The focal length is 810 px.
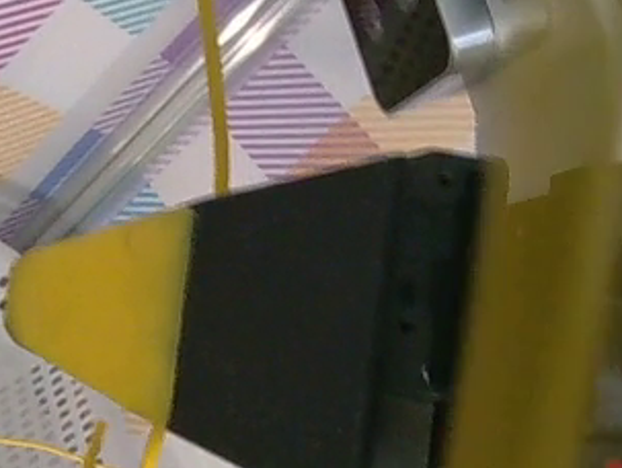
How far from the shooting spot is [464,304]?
136mm

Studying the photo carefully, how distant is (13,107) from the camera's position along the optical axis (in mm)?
623

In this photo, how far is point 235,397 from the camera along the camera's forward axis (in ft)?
0.402

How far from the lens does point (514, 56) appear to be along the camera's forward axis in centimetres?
16.5

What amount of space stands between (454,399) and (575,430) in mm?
25

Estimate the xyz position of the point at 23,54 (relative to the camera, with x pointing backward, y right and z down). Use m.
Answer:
(-0.591, -0.213, -0.133)

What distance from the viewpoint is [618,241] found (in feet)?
0.393

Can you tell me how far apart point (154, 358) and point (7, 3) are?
49.4cm

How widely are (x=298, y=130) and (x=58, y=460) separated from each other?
35.2 cm

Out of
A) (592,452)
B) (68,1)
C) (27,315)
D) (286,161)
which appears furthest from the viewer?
(286,161)

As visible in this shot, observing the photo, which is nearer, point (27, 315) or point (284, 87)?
point (27, 315)

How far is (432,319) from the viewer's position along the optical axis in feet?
0.441

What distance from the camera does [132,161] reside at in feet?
2.385

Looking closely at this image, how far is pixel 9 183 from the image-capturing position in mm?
689

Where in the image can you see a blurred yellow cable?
(565, 313)

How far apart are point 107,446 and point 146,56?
1.146 feet

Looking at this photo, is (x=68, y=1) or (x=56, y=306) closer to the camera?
(x=56, y=306)

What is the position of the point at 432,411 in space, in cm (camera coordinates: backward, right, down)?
(-13.2, 2.0, 2.9)
